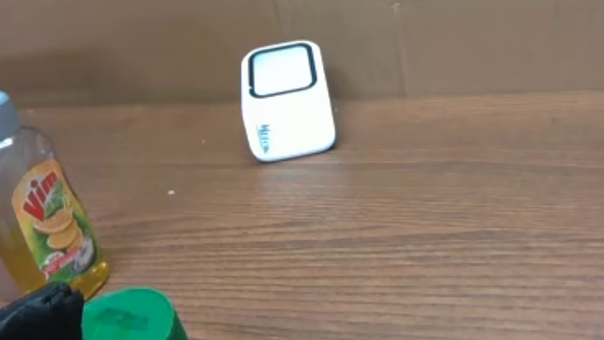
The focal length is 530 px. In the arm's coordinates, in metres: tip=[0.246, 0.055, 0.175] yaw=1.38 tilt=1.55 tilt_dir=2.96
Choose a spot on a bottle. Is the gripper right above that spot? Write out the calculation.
Bottle: at (33, 215)
Spot straight below the gripper: below the image
Gap right in the image ≈ -0.251 m
Gap up in the image ≈ 0.230 m
Image right, in the arm's axes = (cos(yaw), sin(yaw)) = (cos(1.38), sin(1.38)) = (0.190, 0.982)
Image up, in the arm's axes = (-sin(yaw), cos(yaw)) = (-0.982, 0.190)
Move = gap right * image right + gap up * image up = -0.251 * (0.190, 0.982) + 0.230 * (-0.982, 0.190) = (-0.274, -0.203) m
New position = tip + move = (0.246, 0.055) + (-0.274, -0.203) = (-0.028, -0.148) m
Length of the move = sqrt((-0.274)^2 + (-0.203)^2) = 0.341 m
Lined up (within 0.02 m)? 0.341 >= 0.02, so no
